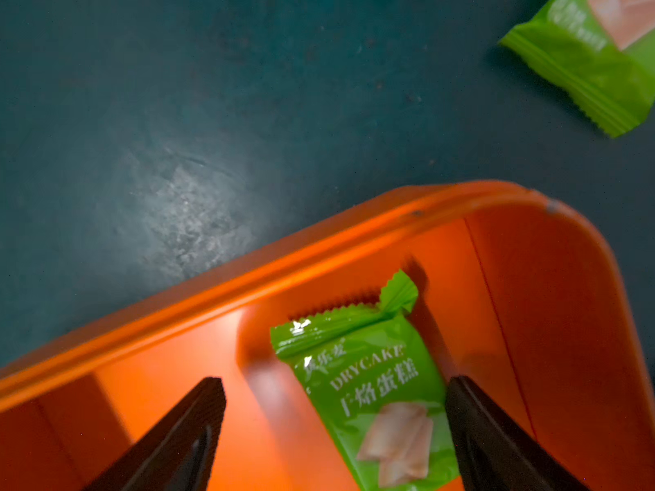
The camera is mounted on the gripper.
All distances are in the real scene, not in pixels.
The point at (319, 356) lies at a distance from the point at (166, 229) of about 3.0 inches.
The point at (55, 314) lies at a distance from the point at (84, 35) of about 4.0 inches.
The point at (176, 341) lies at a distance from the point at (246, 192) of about 2.5 inches.
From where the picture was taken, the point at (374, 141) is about 4.1 inches away.
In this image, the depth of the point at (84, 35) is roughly 3.9 inches.
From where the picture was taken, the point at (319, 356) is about 3.8 inches away.
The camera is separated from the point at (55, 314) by 4.4 inches.
